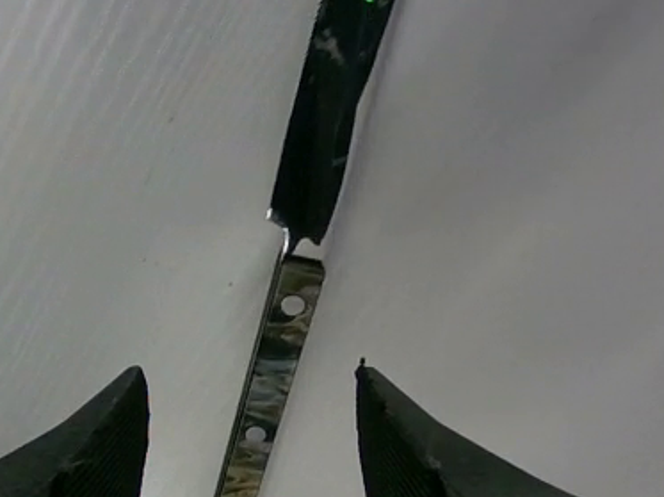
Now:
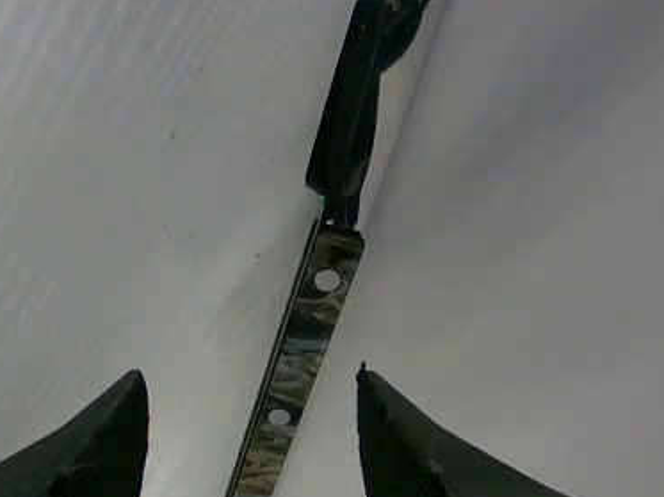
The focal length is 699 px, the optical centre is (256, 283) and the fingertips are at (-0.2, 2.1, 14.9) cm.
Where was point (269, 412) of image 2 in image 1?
[246, 429]
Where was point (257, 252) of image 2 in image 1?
[229, 281]
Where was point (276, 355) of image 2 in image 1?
[250, 376]
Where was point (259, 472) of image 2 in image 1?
[239, 488]
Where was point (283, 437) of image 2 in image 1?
[261, 453]
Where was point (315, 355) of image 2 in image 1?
[286, 375]
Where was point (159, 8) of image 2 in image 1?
[133, 66]
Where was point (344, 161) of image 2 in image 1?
[303, 193]
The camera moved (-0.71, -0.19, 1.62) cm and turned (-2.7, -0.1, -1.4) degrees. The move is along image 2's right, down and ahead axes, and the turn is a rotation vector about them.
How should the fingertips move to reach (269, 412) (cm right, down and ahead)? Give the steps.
Match in image 1: (246, 429)
Lens distortion: small
Without the rotation = (246, 429) rotated by (2.7, 0.1, 1.4) degrees = (244, 395)
Parallax in x = 244 - 269 = -25 px
Pixels from centre = 244 - 256 = -12 px
Depth = (focal length * move right - pixels from centre * move ahead) / parallax = (699 * (-0.71) - (-12) * 1.62) / (-25) = (-496.29 - (-19.44)) / (-25) = -476.85 / (-25) = 19.1 cm
Right of the camera = (x - centre x) * depth / focal length = (269 - 256) * 19.1 / 699 = 0.4 cm
Down from the camera = (y - centre y) * depth / focal length = (412 - 283) * 19.1 / 699 = 3.5 cm
From the fingertips = (right, down, depth) - fingertips = (0.4, 3.5, 19.1) - (-0.2, 2.1, 14.9) = (0.6, 1.4, 4.2) cm
Would closing now pinch that exact spot? no
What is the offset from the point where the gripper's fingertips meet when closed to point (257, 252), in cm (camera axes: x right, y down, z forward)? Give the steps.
Match in image 1: (229, 281)
Lens distortion: small
Without the rotation = (229, 281) rotated by (2.7, 0.1, 1.4) degrees = (231, 247)
Parallax in x = 231 - 257 = -26 px
Pixels from centre = 231 - 256 = -25 px
Depth = (focal length * move right - pixels from centre * move ahead) / parallax = (699 * (-0.71) - (-25) * 1.62) / (-26) = (-496.29 - (-40.5)) / (-26) = -455.79 / (-26) = 17.5 cm
Right of the camera = (x - centre x) * depth / focal length = (257 - 256) * 17.5 / 699 = 0.0 cm
Down from the camera = (y - centre y) * depth / focal length = (252 - 283) * 17.5 / 699 = -0.8 cm
From the fingertips = (right, down, depth) - fingertips = (0.0, -0.8, 17.5) - (-0.2, 2.1, 14.9) = (0.2, -2.9, 2.6) cm
Would closing now pinch that exact spot? no
